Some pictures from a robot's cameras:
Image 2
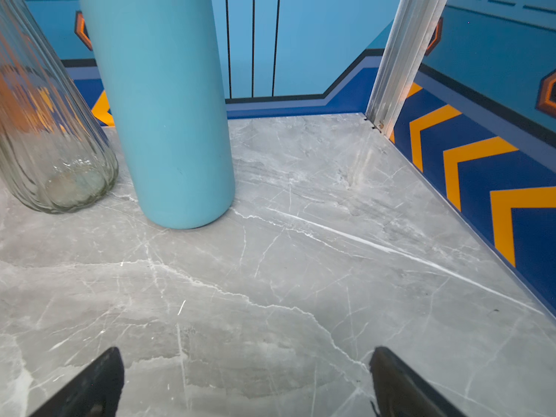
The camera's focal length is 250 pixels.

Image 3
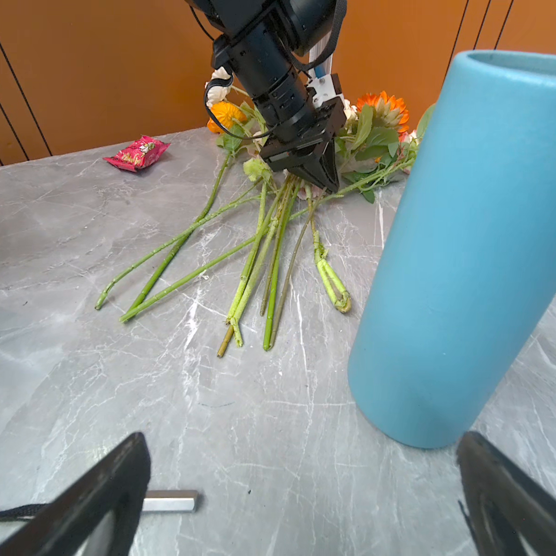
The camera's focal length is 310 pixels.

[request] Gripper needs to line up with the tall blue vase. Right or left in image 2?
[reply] left
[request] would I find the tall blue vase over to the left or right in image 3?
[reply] right
